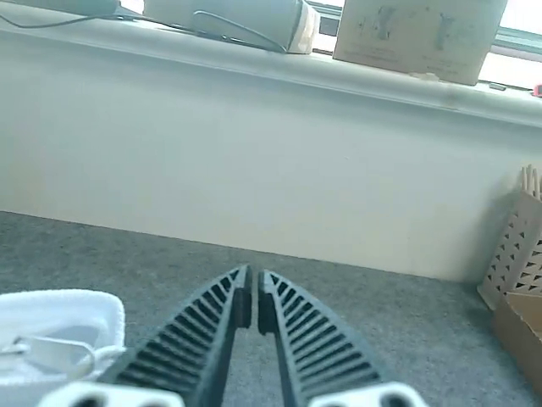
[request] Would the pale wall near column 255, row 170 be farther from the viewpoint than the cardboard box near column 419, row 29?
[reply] Yes
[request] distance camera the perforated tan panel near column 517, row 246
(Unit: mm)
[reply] 469 millimeters
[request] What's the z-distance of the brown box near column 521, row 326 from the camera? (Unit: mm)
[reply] 418 millimeters
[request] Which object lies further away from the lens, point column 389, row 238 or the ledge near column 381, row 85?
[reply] Point column 389, row 238
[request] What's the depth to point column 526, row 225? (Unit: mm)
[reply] 457 millimeters
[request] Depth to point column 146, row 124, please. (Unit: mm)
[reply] 476 millimeters
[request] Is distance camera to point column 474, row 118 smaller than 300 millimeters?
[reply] No
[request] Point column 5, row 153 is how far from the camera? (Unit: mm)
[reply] 495 millimeters
